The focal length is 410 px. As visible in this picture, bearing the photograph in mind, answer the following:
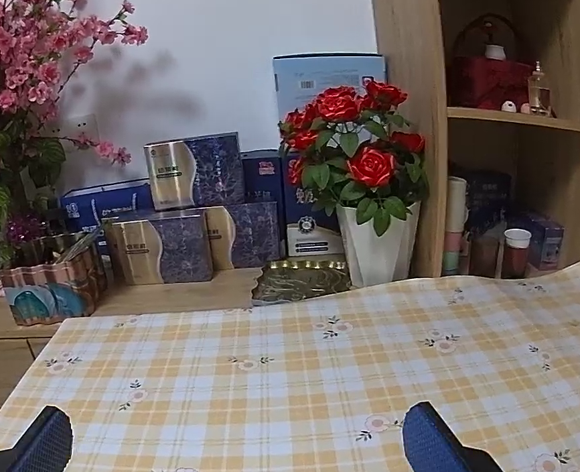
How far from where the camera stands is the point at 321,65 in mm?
926

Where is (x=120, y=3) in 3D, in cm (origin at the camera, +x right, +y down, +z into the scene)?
(-42.5, -64.5, 91.7)

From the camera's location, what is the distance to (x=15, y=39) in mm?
660

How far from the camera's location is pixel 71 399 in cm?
50.3

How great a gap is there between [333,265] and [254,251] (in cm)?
19.2

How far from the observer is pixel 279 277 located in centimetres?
93.7

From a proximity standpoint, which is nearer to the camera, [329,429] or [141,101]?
[329,429]

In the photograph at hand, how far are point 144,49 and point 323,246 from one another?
699 millimetres

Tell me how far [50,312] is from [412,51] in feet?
3.07

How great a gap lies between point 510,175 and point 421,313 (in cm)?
59.4

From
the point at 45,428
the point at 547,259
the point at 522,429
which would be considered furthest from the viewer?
the point at 547,259

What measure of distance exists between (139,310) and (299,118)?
51.7cm

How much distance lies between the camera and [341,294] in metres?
0.79

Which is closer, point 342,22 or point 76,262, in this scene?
point 76,262

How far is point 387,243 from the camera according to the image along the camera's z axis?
0.79 metres

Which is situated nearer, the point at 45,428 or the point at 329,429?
the point at 45,428

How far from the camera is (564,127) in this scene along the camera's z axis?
0.70 metres

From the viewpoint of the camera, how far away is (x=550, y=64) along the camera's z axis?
0.82 meters

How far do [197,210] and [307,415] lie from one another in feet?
1.89

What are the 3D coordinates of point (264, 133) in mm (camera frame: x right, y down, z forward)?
(-60, -268, 1052)

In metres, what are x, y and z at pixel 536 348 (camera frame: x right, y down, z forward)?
(0.413, 0.168, 0.576)

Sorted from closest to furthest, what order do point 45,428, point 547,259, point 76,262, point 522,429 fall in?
point 45,428, point 522,429, point 76,262, point 547,259

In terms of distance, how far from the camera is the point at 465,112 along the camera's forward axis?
68.8 cm
